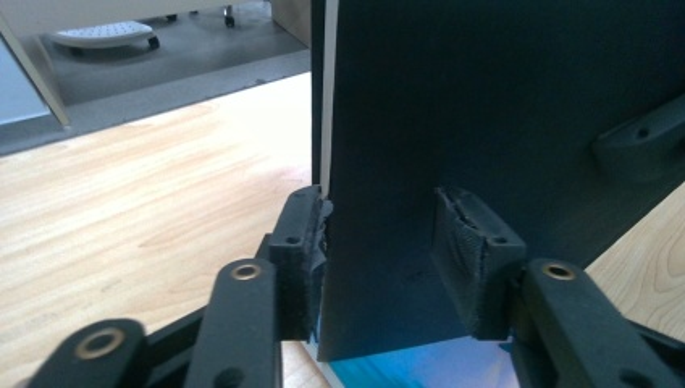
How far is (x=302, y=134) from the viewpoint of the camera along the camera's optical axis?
414mm

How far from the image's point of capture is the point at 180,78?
1548mm

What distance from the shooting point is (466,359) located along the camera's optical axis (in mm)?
224

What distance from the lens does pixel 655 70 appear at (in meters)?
0.120

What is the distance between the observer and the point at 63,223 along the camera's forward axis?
305 mm

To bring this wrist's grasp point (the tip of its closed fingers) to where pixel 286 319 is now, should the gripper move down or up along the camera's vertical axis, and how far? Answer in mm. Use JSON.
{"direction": "down", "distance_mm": 20}

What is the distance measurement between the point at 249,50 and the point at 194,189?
1.633 metres

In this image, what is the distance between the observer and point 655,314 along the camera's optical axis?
0.288 meters

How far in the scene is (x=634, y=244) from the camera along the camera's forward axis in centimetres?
33.7

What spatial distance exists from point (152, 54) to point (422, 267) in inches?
75.69

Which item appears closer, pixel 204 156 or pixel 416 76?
pixel 416 76

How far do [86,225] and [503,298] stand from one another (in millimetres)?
349

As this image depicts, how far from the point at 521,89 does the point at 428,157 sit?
0.043 m

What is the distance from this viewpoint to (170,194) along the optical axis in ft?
1.106

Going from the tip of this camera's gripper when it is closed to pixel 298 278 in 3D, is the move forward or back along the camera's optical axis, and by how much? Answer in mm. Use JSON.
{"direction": "back", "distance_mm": 39}

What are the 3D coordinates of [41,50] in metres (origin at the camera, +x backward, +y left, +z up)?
(-1.405, 1.218, 0.578)

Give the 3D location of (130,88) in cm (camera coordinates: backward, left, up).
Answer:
(-147.8, 90.4, 45.1)

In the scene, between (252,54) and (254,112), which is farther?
(252,54)

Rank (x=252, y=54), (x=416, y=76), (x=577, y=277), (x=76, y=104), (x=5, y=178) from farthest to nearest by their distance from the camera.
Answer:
(x=252, y=54), (x=76, y=104), (x=5, y=178), (x=416, y=76), (x=577, y=277)

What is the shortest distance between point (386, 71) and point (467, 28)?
0.021 m

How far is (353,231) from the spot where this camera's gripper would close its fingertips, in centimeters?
1.2

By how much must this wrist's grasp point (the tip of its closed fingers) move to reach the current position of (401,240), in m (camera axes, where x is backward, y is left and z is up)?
(-0.024, -0.013, -0.010)

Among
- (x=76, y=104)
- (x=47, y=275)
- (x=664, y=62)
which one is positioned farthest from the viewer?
(x=76, y=104)

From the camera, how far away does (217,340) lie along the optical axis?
0.052 m

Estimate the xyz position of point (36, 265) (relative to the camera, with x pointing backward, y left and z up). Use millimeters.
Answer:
(-277, 245, -57)

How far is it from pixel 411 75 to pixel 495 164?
4.6cm
